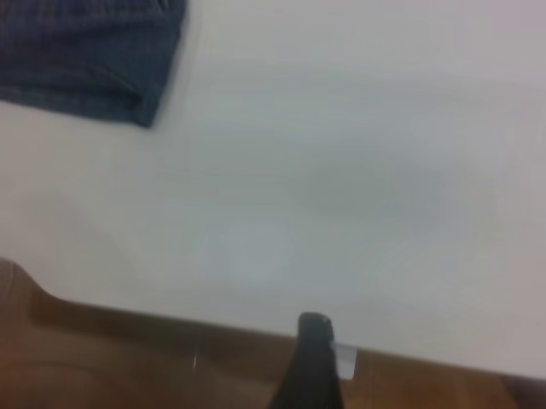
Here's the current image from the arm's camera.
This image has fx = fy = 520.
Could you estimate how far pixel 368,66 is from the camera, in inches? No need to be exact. The camera is 18 inches from pixel 368,66.
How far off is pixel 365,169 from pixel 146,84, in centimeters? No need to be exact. roughly 21 centimeters
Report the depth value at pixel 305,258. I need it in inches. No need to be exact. Its depth is about 16 inches.
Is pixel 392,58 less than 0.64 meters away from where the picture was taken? yes
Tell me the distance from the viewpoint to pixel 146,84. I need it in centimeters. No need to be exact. Approximately 47 centimeters.
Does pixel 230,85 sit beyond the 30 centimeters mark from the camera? yes
